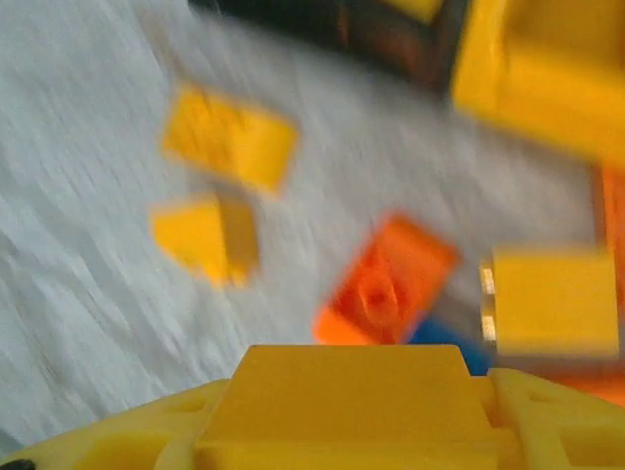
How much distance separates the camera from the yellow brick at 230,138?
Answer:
22.2 cm
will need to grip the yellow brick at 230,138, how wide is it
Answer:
3.0 cm
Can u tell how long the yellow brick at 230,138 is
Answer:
5.7 cm
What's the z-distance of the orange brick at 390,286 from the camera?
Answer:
19.6 cm
